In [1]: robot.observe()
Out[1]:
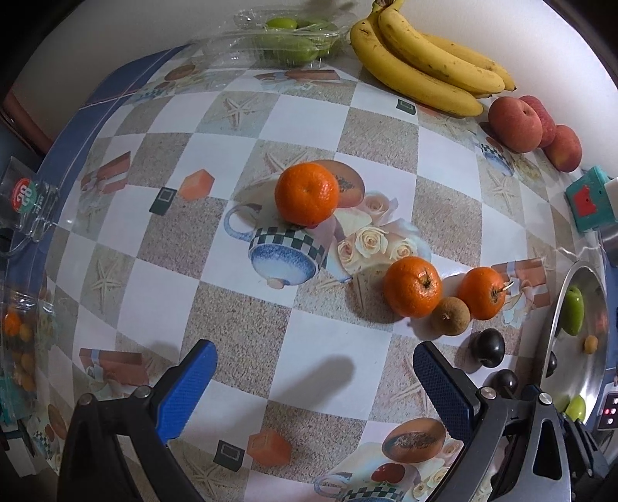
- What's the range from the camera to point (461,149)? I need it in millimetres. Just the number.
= 175
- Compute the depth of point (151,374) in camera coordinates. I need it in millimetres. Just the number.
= 134
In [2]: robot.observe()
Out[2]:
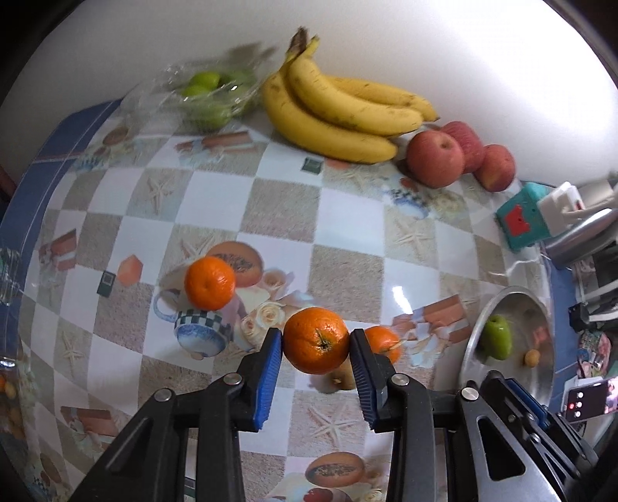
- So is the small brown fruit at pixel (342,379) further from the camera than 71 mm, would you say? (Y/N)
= Y.
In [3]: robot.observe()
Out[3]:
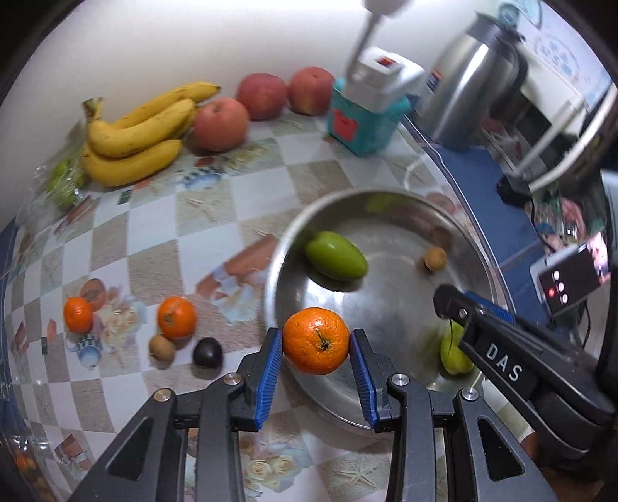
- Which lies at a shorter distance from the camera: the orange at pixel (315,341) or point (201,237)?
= orange at pixel (315,341)
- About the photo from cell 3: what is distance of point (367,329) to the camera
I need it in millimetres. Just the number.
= 211
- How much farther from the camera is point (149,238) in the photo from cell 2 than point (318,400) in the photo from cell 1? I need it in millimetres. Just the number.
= 50
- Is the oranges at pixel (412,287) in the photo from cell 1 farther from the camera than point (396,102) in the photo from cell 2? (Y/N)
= N.
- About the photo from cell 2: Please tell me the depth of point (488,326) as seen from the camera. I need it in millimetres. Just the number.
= 191
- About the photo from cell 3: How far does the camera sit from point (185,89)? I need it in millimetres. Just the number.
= 210
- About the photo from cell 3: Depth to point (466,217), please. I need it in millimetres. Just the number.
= 270
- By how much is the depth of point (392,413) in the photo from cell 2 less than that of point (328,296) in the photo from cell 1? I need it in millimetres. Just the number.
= 87
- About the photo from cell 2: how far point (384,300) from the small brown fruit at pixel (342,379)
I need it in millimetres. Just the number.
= 81
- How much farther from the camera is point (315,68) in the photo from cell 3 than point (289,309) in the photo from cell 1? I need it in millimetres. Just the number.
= 106
